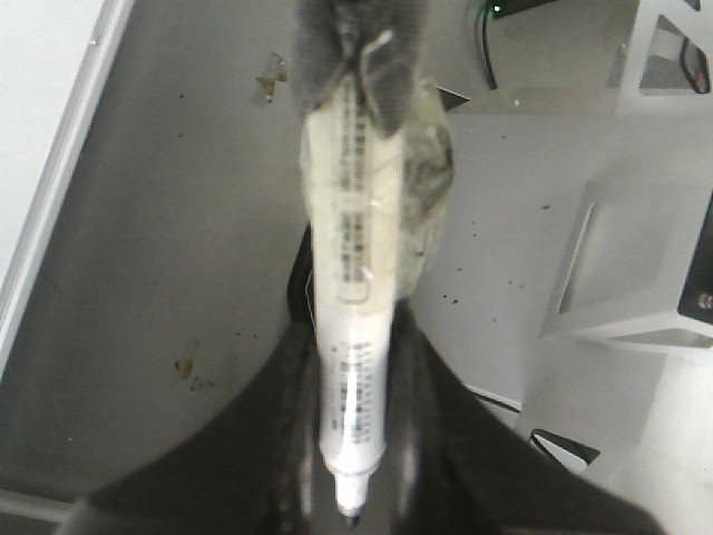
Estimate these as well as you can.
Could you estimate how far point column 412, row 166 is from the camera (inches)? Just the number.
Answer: 3.4
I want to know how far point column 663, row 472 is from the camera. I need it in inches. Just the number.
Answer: 16.0
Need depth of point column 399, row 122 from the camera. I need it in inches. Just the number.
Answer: 3.2
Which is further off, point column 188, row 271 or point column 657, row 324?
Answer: point column 188, row 271
